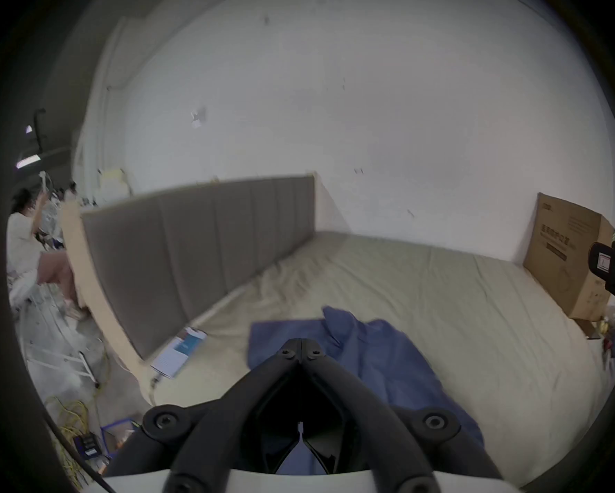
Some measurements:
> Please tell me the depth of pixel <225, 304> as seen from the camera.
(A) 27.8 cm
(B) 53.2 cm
B
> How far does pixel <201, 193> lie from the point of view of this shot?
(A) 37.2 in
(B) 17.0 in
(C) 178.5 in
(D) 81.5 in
B
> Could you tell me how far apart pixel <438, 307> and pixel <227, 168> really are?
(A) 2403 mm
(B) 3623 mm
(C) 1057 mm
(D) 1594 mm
D
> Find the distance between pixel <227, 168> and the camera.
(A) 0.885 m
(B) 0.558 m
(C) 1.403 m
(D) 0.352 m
C
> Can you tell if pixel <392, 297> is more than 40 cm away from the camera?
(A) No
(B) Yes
B
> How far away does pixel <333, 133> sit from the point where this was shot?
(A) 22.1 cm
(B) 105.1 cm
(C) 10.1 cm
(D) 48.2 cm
B
